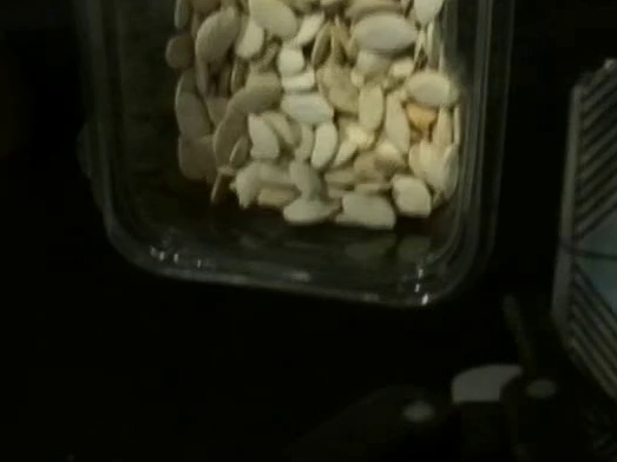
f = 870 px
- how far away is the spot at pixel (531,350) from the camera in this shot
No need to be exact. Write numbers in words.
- six inches
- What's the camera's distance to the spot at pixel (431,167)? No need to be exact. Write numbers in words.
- twelve inches
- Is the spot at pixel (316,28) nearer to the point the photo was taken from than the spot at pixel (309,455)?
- no
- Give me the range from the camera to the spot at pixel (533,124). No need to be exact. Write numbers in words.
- twelve inches
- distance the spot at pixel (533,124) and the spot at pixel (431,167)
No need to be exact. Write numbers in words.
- two inches
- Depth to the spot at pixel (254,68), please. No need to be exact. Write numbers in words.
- twelve inches
